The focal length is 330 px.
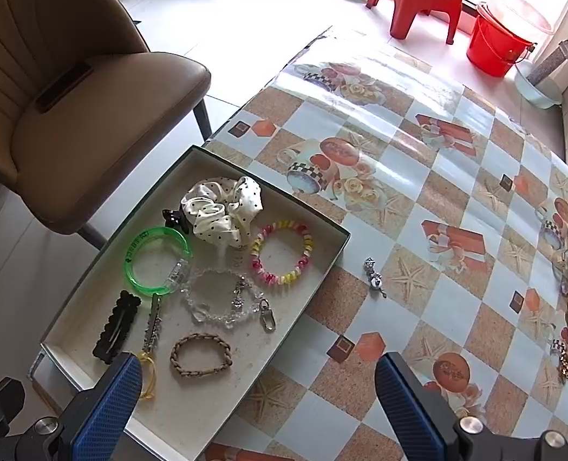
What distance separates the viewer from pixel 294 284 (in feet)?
1.15

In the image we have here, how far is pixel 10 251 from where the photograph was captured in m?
0.95

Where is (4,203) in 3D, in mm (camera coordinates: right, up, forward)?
(-1155, 154, 1029)

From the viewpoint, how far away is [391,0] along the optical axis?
5.445 feet

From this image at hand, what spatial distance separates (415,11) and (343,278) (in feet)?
5.29

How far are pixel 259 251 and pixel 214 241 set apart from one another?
0.05 m

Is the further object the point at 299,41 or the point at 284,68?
the point at 299,41

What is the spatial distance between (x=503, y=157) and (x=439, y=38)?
1548 millimetres

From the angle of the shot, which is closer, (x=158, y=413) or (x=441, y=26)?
(x=158, y=413)

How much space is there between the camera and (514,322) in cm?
34.2

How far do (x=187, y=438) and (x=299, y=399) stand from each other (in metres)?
0.12

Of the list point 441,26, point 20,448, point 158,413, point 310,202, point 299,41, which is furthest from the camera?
point 441,26

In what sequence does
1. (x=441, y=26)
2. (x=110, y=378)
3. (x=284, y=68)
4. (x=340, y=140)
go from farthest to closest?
(x=441, y=26), (x=284, y=68), (x=340, y=140), (x=110, y=378)

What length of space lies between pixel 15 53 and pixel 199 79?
52.9cm

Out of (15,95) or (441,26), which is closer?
(15,95)

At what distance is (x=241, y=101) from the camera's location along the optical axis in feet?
4.04

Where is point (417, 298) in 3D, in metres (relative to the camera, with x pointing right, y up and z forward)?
(0.153, -0.074, 0.352)

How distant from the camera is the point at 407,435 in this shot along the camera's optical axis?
8.4 cm

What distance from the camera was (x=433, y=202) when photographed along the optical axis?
1.324ft

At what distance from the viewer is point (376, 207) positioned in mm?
397

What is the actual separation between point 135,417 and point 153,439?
33 millimetres

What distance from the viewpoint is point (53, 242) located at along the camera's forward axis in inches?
38.16

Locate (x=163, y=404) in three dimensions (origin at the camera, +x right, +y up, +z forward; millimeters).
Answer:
(-122, -177, 291)
